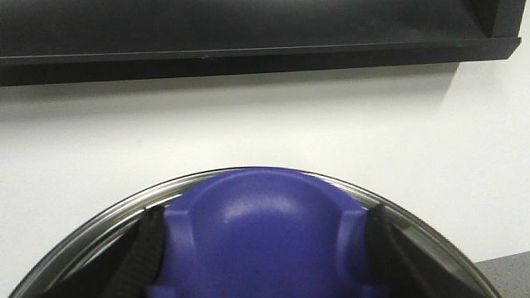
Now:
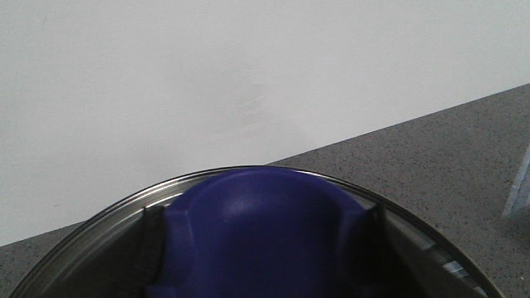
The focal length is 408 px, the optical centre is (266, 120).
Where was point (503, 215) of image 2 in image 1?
out of view
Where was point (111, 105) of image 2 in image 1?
hidden
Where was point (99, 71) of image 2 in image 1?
hidden
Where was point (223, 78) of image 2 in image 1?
hidden
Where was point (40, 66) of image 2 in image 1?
hidden
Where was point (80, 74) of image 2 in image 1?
hidden
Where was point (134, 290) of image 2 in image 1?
on the gripper
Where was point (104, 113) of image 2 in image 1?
hidden
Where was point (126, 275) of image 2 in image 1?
on the gripper
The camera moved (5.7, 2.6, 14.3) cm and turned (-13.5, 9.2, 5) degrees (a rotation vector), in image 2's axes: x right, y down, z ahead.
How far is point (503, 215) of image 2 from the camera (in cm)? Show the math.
Match in image 1: out of view, so can't triangulate
Estimated depth ≈ 37.7 cm
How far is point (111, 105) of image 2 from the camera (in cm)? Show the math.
Match in image 1: hidden, so can't triangulate
Estimated depth ≈ 34.9 cm
